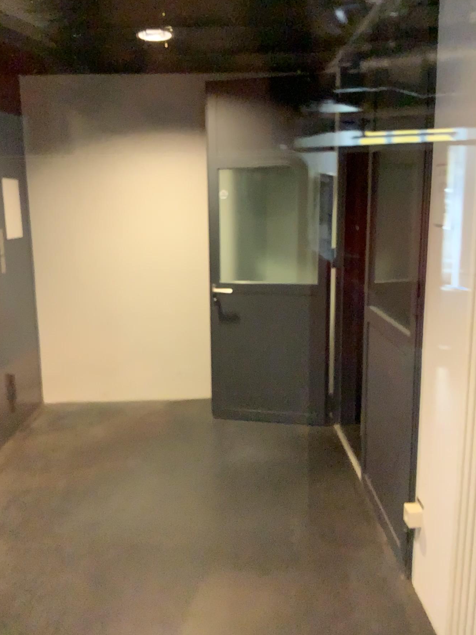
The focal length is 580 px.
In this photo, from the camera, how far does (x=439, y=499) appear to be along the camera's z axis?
2.02m

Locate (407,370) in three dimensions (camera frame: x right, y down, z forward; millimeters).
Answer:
(699, 217, 2404)

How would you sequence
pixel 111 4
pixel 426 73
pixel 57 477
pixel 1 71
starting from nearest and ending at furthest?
pixel 426 73 → pixel 111 4 → pixel 57 477 → pixel 1 71

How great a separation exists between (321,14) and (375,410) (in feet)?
6.78

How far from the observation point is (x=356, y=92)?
3.11 meters

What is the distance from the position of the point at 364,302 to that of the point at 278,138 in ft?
4.85

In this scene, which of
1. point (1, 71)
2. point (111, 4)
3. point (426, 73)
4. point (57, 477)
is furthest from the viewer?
point (1, 71)

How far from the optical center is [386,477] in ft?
8.98

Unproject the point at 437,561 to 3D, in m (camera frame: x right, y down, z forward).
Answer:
(0.69, 0.84, 2.03)

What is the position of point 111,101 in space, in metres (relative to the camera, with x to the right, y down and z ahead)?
(-0.97, -1.65, 4.38)

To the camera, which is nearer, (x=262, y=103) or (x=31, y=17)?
(x=31, y=17)

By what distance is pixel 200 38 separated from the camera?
11.1ft

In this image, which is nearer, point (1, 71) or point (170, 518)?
point (170, 518)

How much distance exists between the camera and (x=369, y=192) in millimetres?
3037

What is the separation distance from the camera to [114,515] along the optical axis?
3061 mm

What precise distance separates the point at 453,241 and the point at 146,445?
102 inches

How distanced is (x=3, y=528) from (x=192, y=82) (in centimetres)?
330

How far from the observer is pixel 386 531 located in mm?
2750

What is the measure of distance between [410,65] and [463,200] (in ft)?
2.43

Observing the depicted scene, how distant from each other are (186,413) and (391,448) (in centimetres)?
216

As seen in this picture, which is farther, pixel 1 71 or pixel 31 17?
pixel 1 71

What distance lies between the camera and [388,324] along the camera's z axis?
276 cm

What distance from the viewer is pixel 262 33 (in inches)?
129
